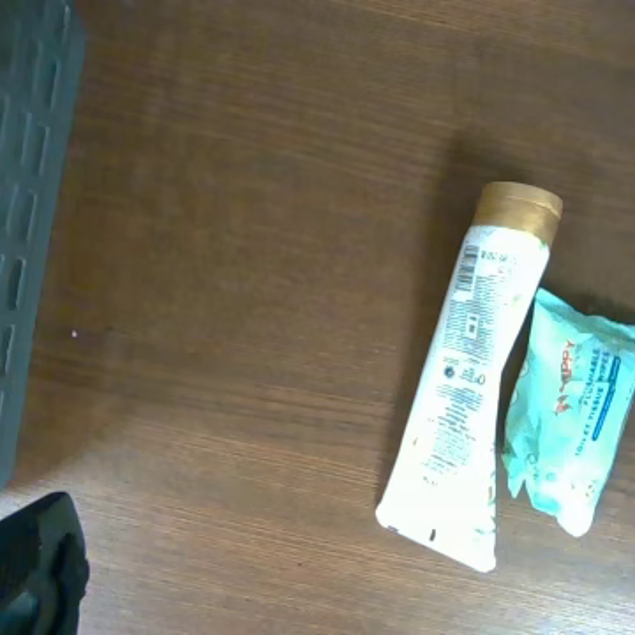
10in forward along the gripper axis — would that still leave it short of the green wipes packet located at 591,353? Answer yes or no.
no
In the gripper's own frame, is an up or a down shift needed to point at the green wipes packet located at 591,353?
down
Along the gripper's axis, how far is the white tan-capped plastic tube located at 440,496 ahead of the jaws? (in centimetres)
17.6cm
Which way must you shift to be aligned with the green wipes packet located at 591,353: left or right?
right
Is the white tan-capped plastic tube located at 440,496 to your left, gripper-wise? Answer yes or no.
no
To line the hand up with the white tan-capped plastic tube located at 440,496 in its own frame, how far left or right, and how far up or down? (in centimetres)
right by 4.1cm, down by 16.0cm
